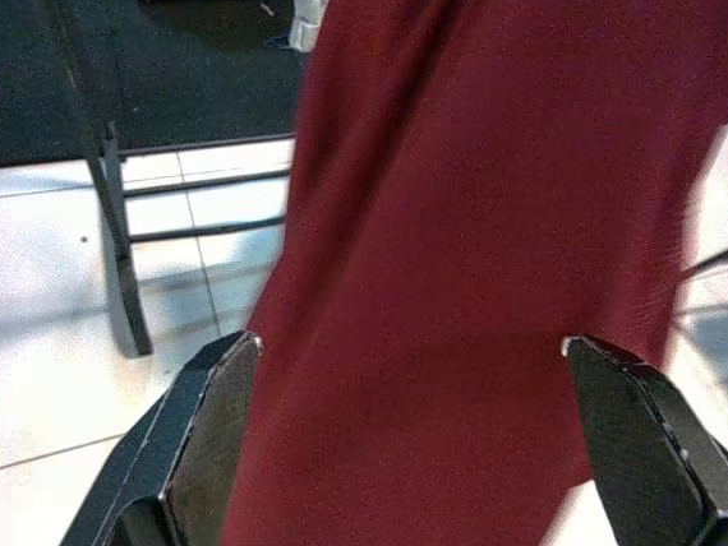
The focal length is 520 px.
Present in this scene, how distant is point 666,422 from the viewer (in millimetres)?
73

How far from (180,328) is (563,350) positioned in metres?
0.837

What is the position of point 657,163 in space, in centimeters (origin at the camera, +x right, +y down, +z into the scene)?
(5.4, -2.0, 9.3)

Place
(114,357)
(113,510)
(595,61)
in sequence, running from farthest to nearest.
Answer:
(114,357) > (595,61) > (113,510)

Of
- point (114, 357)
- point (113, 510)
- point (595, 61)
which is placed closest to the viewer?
point (113, 510)

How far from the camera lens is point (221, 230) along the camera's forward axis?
98.2 cm

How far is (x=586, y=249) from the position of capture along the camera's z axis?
0.323 feet

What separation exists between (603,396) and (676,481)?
0.074ft

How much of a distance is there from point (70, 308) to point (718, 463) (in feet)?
3.078

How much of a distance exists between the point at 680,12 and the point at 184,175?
1050 millimetres

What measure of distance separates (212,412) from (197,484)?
11 millimetres

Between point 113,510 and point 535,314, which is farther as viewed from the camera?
point 535,314

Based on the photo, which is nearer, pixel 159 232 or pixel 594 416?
pixel 594 416

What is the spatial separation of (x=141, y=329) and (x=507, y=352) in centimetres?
81.0

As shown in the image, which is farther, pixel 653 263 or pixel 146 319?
pixel 146 319

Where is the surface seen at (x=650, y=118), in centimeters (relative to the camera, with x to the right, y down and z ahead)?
(5.0, -2.7, 8.9)

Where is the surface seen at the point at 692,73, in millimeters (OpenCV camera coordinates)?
(58, -35, 88)

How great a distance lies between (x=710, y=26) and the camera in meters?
0.087

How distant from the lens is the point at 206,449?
7.6cm

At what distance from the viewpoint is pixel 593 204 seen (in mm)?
95

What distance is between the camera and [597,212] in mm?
95

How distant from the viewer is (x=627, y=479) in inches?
3.16

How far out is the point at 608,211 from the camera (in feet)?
0.312
